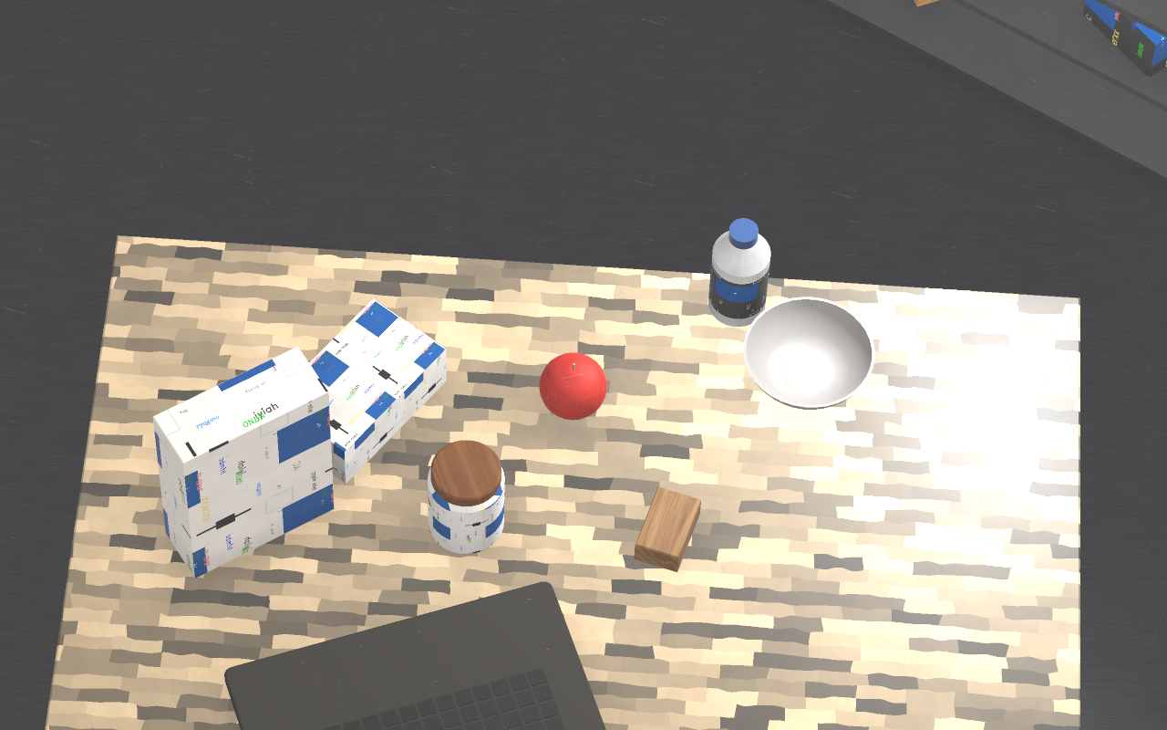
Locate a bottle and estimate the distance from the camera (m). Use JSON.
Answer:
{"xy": [739, 275], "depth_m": 4.432}

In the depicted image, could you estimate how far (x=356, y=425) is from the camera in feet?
14.302

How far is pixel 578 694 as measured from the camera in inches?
167.57

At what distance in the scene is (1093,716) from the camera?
4.958 m

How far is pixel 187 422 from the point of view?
13.681ft

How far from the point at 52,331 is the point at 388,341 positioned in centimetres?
90.9

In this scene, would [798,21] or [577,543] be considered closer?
[577,543]

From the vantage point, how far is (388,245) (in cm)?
529.0

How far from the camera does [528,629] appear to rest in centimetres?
429.5

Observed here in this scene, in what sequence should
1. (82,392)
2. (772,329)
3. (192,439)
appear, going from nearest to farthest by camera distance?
(192,439) < (772,329) < (82,392)

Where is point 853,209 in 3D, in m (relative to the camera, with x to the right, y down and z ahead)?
(0.334, -0.192, 5.336)

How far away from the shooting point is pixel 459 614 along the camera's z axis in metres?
4.302

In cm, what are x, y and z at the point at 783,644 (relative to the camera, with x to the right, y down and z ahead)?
(20.0, 27.9, 430.6)

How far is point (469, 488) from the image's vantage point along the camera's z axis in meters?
4.272

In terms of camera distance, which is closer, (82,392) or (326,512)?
(326,512)

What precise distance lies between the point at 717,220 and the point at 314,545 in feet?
3.674

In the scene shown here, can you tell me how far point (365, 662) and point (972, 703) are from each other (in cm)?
60.3

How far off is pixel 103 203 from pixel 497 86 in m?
0.518
